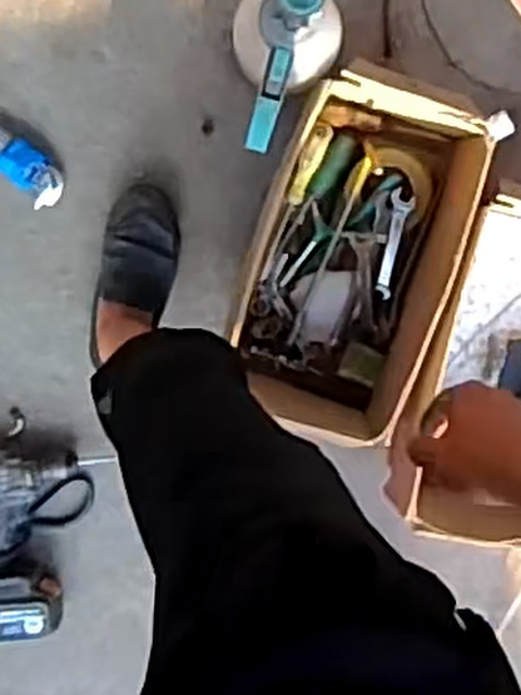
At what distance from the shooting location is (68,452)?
1.30 m

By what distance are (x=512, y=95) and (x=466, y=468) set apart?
765 mm

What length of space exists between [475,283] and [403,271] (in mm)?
106

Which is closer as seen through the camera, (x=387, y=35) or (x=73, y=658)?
(x=387, y=35)

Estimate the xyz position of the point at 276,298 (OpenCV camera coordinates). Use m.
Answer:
(0.021, -0.066, 1.272)

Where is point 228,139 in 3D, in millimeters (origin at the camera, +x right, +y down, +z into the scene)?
(-43, -279, 1260)

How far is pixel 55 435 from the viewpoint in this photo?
129.9 cm

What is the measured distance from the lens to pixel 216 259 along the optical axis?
50.75 inches

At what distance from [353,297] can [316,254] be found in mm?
76

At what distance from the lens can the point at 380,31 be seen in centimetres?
122.2

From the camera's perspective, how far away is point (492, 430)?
1.998 ft

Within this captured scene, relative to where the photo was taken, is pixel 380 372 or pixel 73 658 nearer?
pixel 380 372

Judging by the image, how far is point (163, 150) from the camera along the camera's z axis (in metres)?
1.26

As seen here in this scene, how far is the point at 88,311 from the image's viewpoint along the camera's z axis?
130.0cm

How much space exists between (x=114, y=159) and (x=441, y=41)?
1.518 ft

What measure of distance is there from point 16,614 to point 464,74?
3.011 ft

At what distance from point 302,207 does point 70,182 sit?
12.01 inches

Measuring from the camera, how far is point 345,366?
4.159ft

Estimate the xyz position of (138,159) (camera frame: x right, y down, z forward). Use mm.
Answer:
(-161, -249, 1255)

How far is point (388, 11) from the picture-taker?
3.996 feet

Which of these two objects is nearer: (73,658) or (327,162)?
(327,162)
